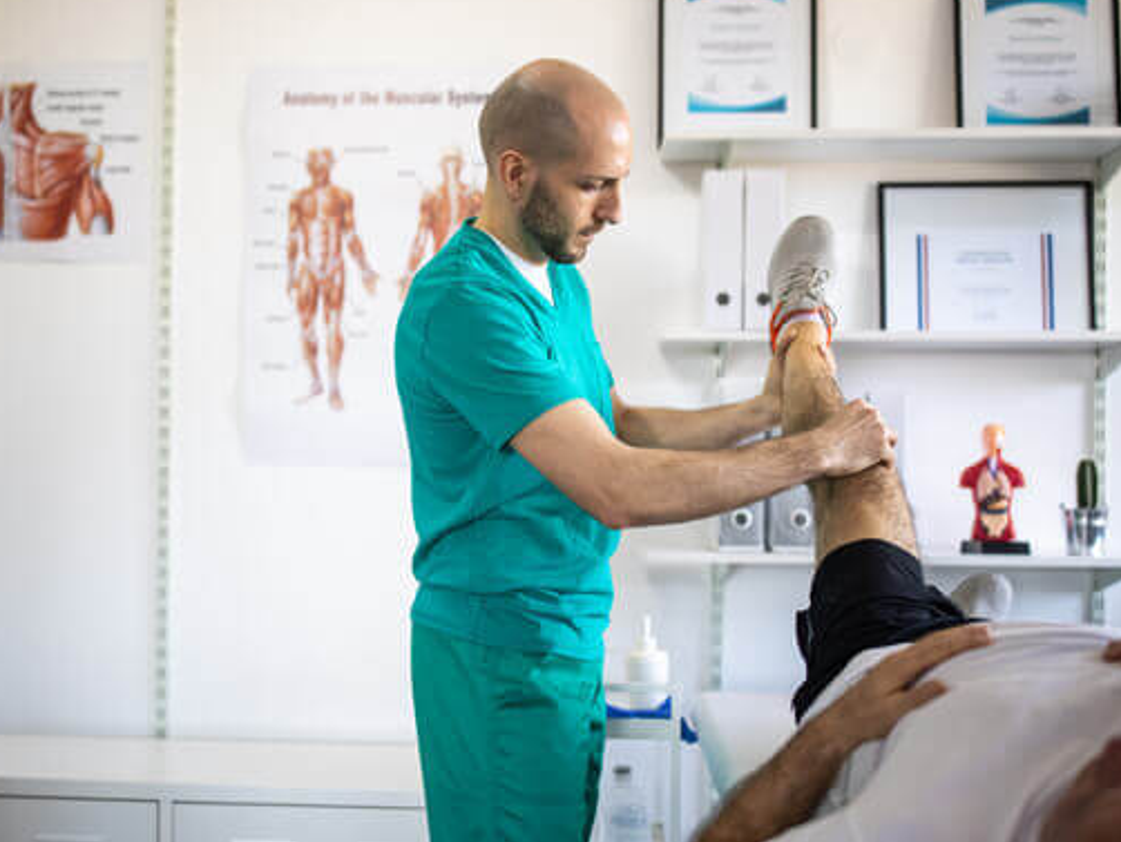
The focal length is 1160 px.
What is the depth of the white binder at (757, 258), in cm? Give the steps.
Edges: (768, 169), (763, 332)
Physical span ≈ 30.5 cm
Span in the image = √((768 - 763)² + (332 - 169)²) = 163 px
Depth = focal length · physical span / span in the image = 1160 · 30.5 / 163 = 217.1 cm
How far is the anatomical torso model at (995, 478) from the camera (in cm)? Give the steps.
Edges: (990, 423), (990, 547)
Physical span ≈ 23.2 cm
Span in the image = 547 - 423 = 124 px
Depth = focal length · physical span / span in the image = 1160 · 23.2 / 124 = 217.0 cm
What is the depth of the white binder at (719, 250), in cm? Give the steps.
Edges: (723, 169), (720, 331)
Physical span ≈ 30.5 cm
Span in the image = √((723 - 720)² + (331 - 169)²) = 162 px
Depth = focal length · physical span / span in the image = 1160 · 30.5 / 162 = 218.4 cm
